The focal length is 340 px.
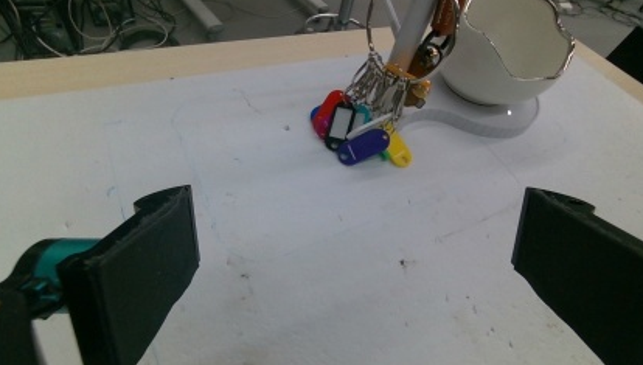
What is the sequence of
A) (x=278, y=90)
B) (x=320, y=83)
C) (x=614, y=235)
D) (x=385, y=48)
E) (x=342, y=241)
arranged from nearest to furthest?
(x=614, y=235) → (x=342, y=241) → (x=278, y=90) → (x=320, y=83) → (x=385, y=48)

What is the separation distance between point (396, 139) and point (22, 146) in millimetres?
299

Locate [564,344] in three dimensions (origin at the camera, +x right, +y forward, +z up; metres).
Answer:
(0.171, 0.235, -0.113)

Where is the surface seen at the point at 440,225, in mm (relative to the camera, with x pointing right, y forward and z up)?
(98, 277, -36)

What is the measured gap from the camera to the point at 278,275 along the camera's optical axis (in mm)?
225

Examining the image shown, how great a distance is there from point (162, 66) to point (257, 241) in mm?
236

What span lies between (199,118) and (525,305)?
0.301 meters

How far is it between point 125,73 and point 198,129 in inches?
4.69

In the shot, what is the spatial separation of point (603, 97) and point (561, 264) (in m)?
0.545

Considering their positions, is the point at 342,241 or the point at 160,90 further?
the point at 160,90

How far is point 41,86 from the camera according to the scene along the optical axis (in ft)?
0.985

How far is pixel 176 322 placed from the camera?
7.69 inches

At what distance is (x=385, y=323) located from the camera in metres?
0.219

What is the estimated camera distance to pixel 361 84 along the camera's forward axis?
0.982 feet

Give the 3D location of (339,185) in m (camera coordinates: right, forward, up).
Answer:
(0.015, 0.281, -0.003)

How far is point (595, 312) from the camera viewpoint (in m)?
0.070

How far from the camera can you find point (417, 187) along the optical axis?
298 mm

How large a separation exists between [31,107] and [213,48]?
0.622 ft

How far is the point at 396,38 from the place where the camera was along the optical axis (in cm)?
27.9

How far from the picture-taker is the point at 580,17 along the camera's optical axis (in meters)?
2.291

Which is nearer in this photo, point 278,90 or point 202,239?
point 202,239

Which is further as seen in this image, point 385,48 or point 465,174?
point 385,48

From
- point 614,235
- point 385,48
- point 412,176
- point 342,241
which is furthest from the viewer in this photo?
point 385,48
